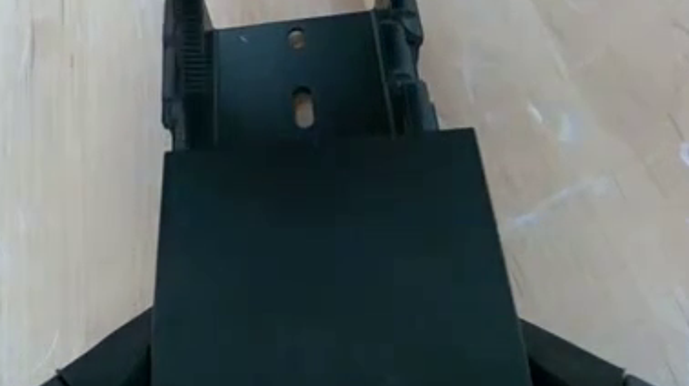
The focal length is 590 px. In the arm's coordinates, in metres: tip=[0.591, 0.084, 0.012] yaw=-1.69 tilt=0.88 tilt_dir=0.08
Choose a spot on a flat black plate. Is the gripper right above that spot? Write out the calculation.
Flat black plate: pixel (321, 272)
Where the gripper would land: (330, 334)
Error right in the picture ≈ 0.003 m
Error up in the picture ≈ -0.001 m
Picture right, in the arm's axes = (cos(yaw), sin(yaw)) = (cos(-1.69), sin(-1.69)) = (-0.119, -0.993)
Picture up, in the arm's axes = (-sin(yaw), cos(yaw)) = (0.993, -0.119)
Move = error right × picture right + error up × picture up = 0.003 × (-0.119, -0.993) + (-0.001) × (0.993, -0.119) = (-0.001, -0.003) m
Target = tip + move = (0.591, 0.084) + (-0.001, -0.003) = (0.590, 0.081) m
Length of the move = √((-0.001)² + (-0.003)²) = 0.003 m
Lined up (within 0.02 m)? 0.003 < 0.02, so yes
